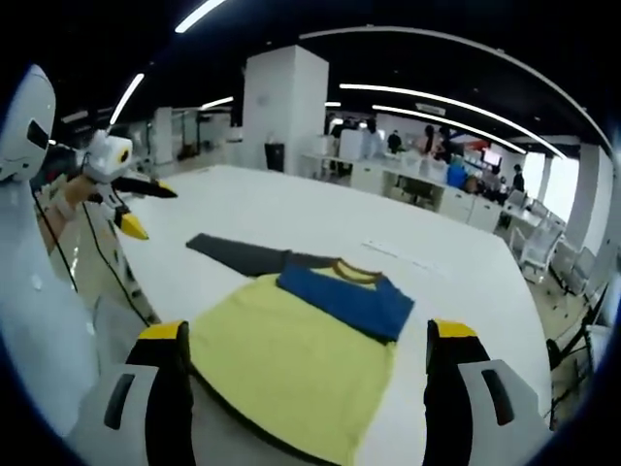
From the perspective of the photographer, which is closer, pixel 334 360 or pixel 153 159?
pixel 334 360

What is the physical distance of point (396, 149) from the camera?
5.422m

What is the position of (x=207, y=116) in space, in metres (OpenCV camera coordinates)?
(-2.947, -3.483, 4.866)

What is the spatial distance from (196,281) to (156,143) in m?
5.998

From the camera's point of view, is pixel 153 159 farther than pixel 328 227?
Yes

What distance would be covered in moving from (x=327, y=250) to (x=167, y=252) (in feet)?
1.629

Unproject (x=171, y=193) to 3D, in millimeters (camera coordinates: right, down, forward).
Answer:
(-269, -79, 340)

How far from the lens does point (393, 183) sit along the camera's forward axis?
299.2 cm

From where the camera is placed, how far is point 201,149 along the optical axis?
5.191m

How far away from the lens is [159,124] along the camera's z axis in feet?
13.218

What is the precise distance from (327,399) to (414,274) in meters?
0.420

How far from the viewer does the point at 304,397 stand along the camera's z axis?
23.6cm

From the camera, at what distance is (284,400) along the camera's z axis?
23.0 cm

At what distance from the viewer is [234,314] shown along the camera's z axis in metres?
0.373

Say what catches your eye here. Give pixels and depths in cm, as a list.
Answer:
- white table (291, 209): 88.1 cm
- yellow shirt (291, 364): 28.9 cm

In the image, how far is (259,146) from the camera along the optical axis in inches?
120.45

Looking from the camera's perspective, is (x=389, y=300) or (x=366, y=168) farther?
(x=366, y=168)

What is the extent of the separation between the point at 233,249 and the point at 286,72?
3008mm
